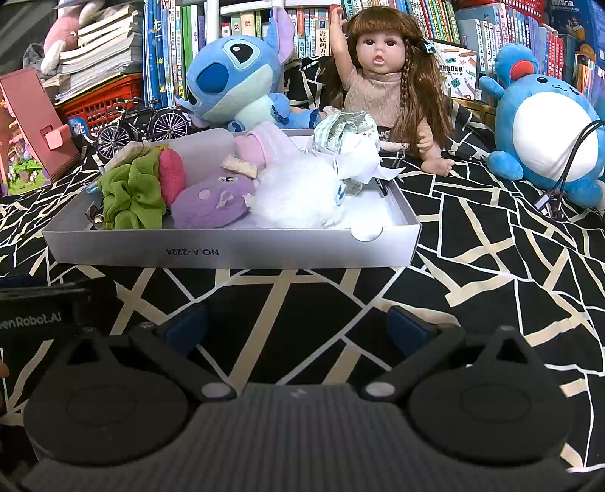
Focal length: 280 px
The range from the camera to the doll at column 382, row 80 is 319 millimeters.
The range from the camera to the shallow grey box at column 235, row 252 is 176 millimeters.
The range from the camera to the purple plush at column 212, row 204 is 196 millimeters.
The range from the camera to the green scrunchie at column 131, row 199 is 193 millimeters.
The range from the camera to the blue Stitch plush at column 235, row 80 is 311 millimeters.
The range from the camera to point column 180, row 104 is 400 millimeters.
